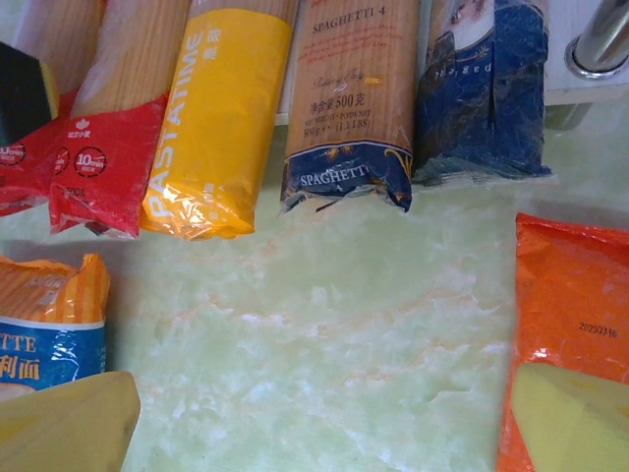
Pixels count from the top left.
In the wrist camera image, pointing straight at the long narrow red-labelled spaghetti pack at (112,130) requires the gripper to move up.
The gap from the gripper tips to the orange bag at (573,265) is around 18 cm.
The lateral move that lines the hand up with the windowed spaghetti pack at (219,123) is 6 cm left.
The fingertips would draw level with the long narrow red-labelled spaghetti pack at (112,130) after a forward move of 19 cm.
The horizontal offset in the image from the tool tip to the dark blue Moli Pasta pack at (482,84) is 8 cm right.
Seen from the wrist camera, the long narrow red-labelled spaghetti pack at (112,130) is offset from the fingertips by 14 cm left.
